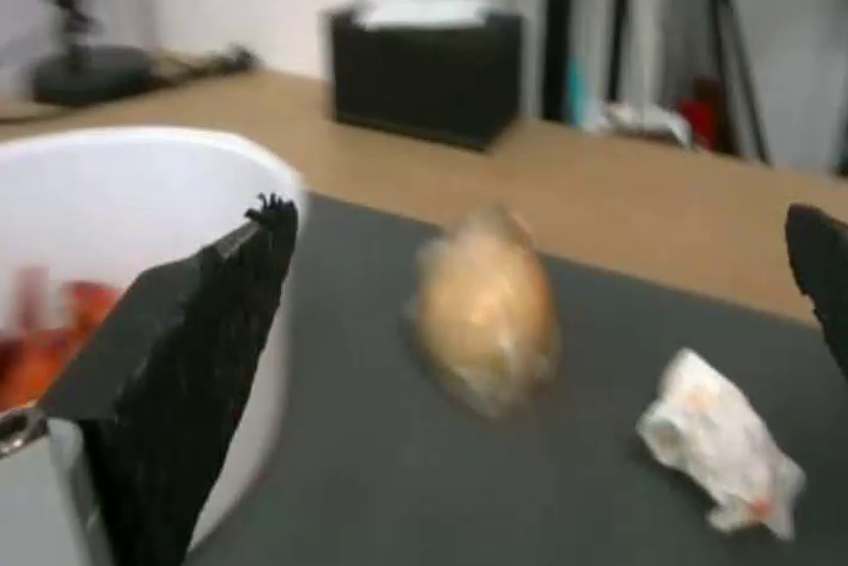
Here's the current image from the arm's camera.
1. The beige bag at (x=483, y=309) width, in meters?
about 0.083 m
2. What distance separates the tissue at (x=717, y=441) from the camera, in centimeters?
about 28.1 cm
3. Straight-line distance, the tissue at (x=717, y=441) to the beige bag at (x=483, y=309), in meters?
about 0.135 m
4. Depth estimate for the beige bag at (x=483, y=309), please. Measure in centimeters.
about 34.3 cm
